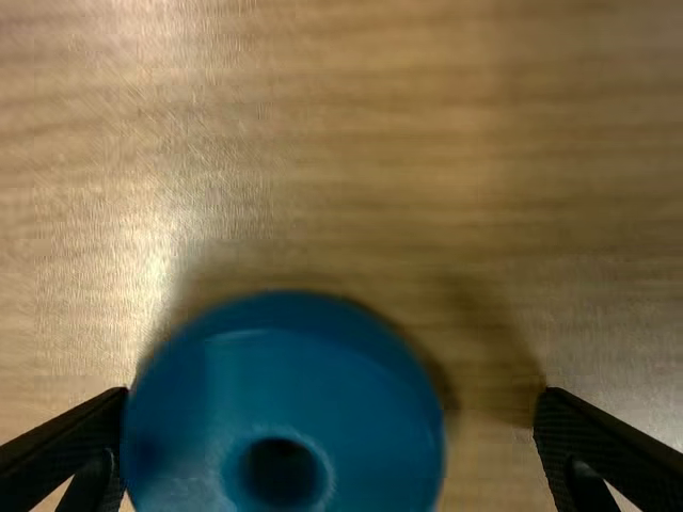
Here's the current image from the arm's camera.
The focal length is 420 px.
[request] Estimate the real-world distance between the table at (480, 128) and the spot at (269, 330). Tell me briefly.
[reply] 5.7 cm or so.
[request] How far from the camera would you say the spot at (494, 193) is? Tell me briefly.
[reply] Looks like 8.4 cm.
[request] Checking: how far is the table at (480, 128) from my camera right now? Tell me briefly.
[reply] 8.1 cm, roughly.
